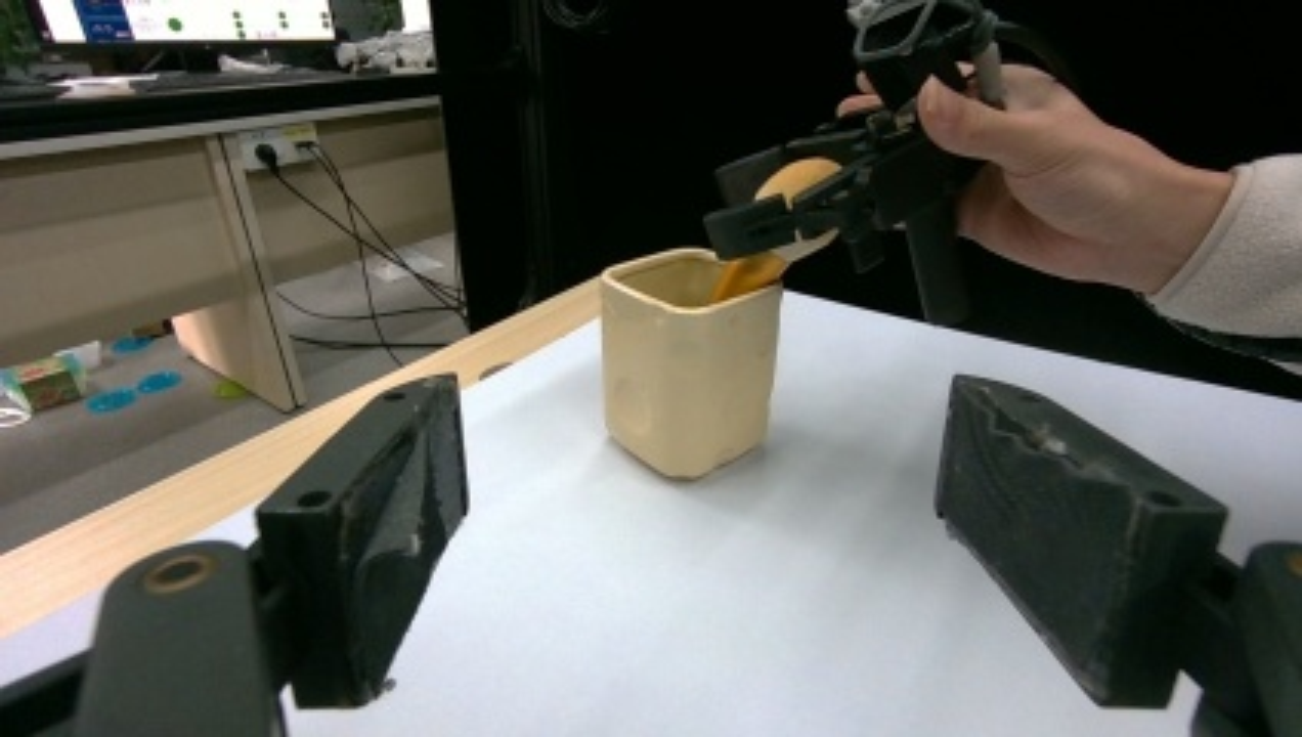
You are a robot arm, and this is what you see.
To grasp the cup, what opening width is needed? -> 9.7 cm.
Looking at this picture, how long is the cup? -> 13.6 cm.
Distance of the cup from the lens? -> 33.6 cm.
